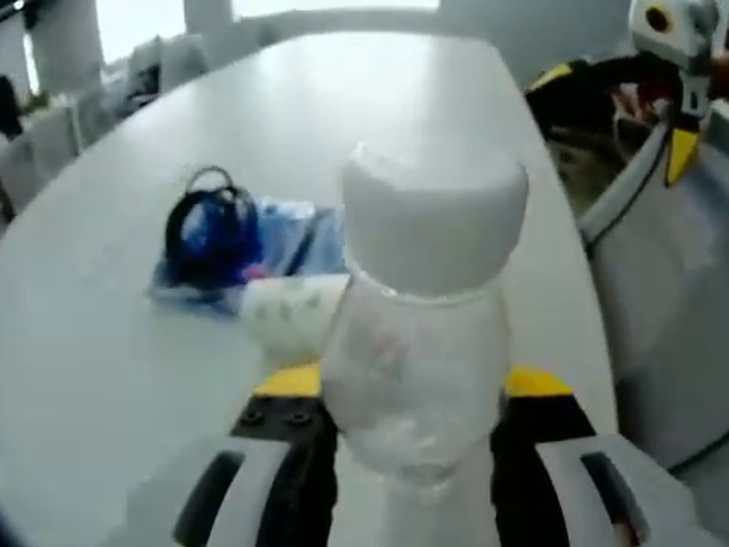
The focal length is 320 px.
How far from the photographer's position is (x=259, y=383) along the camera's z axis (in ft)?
0.750

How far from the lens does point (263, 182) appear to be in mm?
411

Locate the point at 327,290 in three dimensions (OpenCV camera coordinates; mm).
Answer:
(-24, 12, 210)

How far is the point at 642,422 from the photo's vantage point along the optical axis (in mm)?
165

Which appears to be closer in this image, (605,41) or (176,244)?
(176,244)

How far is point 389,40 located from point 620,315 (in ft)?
5.183

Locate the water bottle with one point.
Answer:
(424, 316)

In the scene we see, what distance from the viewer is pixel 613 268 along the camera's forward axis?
0.255 m

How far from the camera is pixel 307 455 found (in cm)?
7.2

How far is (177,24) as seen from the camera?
200.8 cm

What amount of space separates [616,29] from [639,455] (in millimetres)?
2628

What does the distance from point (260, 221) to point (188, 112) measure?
2.111 feet

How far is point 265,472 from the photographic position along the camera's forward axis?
0.060 meters

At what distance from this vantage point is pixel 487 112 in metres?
0.555

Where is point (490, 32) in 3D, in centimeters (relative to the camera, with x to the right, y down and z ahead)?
(81.6, -162.3, 159.6)

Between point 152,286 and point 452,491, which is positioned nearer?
point 452,491

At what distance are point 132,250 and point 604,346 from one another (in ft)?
1.729

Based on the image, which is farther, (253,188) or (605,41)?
(605,41)
